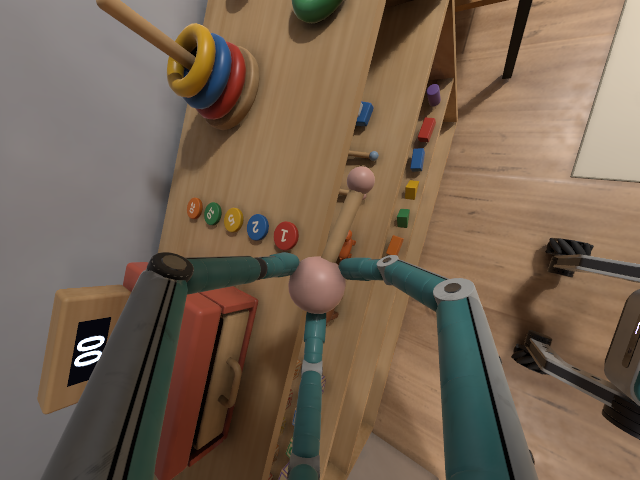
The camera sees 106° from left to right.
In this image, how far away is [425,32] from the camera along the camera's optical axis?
1.589 feet

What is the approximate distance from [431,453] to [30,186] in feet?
4.55

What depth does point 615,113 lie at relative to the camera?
0.75m

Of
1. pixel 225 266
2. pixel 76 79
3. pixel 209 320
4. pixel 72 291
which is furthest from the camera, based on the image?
pixel 76 79

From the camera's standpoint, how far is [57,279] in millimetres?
361

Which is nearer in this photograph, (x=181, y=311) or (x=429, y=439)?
(x=181, y=311)

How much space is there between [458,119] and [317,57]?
3.052ft

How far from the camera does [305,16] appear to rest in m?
0.29

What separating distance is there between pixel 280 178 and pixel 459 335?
28.1cm

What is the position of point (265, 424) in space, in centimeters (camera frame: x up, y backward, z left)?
(-22.9, -29.7, 6.8)

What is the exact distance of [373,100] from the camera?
0.53m

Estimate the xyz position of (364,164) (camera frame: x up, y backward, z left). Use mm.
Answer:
(168, -533, -99)

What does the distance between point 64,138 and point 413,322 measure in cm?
112.7

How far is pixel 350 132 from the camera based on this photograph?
0.897ft

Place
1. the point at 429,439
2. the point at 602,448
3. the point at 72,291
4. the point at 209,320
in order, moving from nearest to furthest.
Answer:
the point at 209,320, the point at 72,291, the point at 602,448, the point at 429,439

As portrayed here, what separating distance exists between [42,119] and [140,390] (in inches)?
18.12

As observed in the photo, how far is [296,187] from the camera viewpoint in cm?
29.6

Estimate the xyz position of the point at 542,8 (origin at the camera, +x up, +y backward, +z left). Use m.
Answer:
(0.835, -0.864, -0.803)

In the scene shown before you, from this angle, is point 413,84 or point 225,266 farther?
point 413,84

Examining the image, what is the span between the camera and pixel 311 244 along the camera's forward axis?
0.918 ft

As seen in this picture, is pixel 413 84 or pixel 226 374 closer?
pixel 226 374

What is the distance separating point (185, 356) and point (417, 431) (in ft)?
3.69

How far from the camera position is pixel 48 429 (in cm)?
39.4
